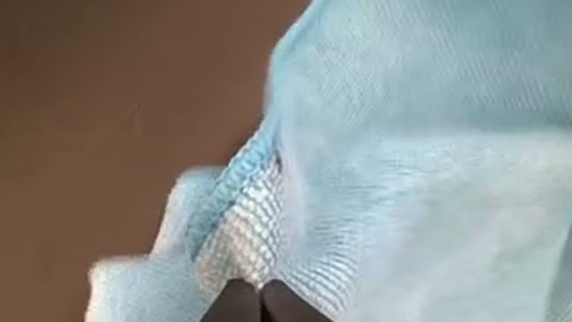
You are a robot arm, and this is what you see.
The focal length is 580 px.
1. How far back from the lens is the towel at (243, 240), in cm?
The range from the camera to the towel at (243, 240) is 14.0 centimeters.
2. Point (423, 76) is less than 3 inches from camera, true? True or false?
False
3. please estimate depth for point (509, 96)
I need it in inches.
Seen from the camera, point (509, 96) lies at a depth of 7.3 inches.
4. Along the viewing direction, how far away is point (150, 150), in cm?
The depth of point (150, 150) is 21.6 centimeters.
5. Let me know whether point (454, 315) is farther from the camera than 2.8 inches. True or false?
True
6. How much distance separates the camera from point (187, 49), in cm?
The estimated depth of point (187, 49) from the camera is 23.3 centimeters.
